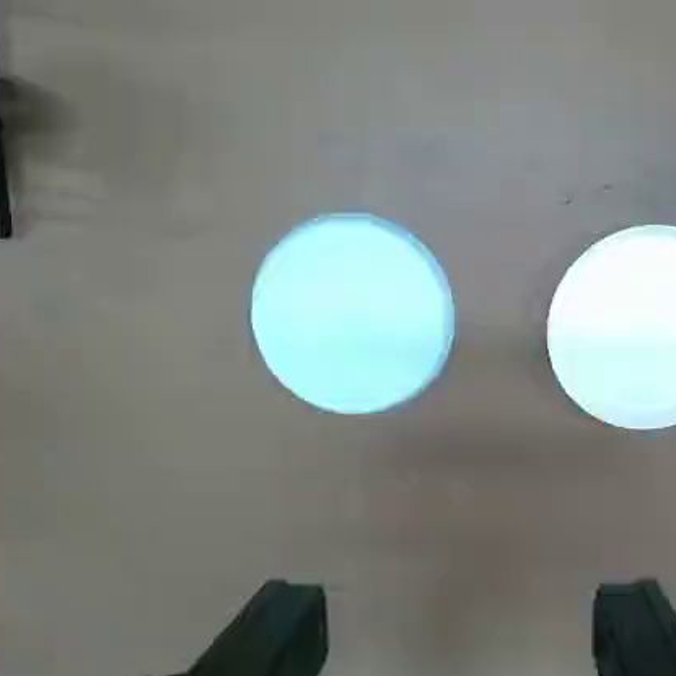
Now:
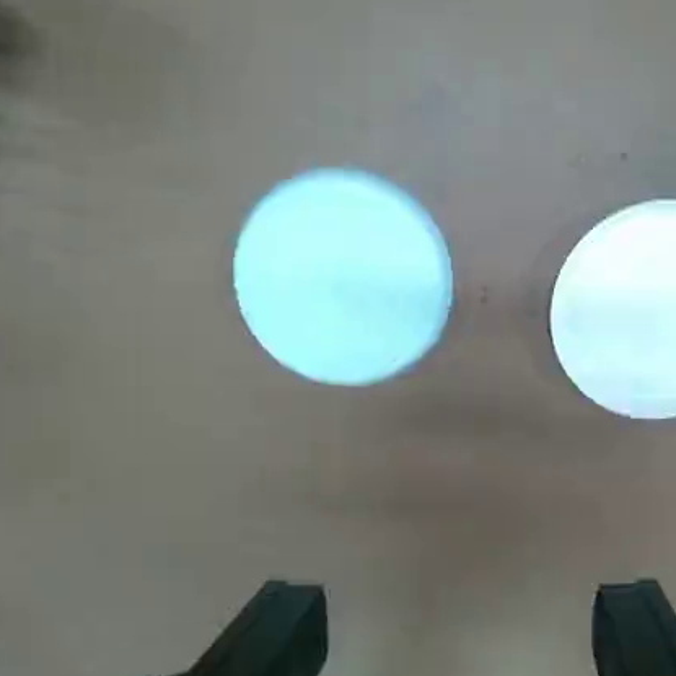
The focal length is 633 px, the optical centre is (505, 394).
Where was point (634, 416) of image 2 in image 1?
[630, 427]
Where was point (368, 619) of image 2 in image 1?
[388, 642]
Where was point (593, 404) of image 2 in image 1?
[592, 419]
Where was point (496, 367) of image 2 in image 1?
[498, 390]
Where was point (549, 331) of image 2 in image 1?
[547, 353]
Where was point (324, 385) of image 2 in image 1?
[339, 415]
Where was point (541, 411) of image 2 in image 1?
[543, 430]
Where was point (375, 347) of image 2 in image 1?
[385, 377]
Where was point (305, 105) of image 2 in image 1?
[311, 158]
